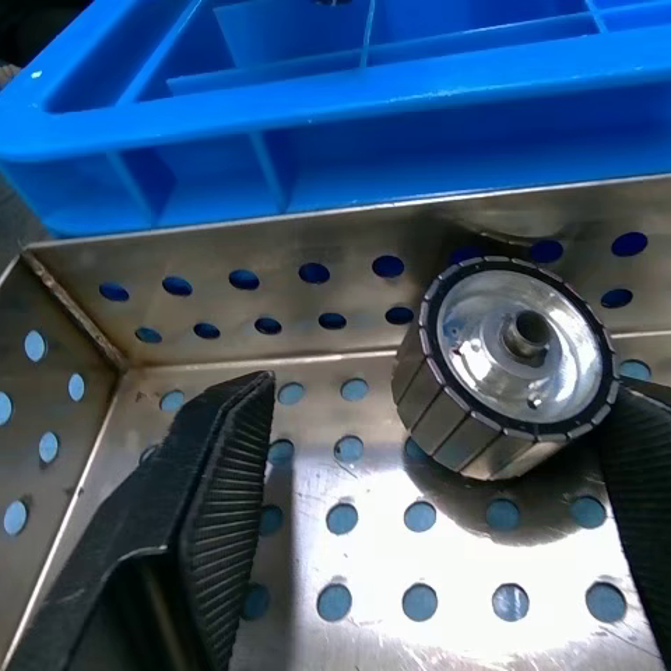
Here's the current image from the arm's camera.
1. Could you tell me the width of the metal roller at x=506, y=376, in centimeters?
3.9cm
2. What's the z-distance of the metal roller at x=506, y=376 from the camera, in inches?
3.5in
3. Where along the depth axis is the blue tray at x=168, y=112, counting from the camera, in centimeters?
9.3cm
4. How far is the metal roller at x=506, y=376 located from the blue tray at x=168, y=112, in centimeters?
7.2cm
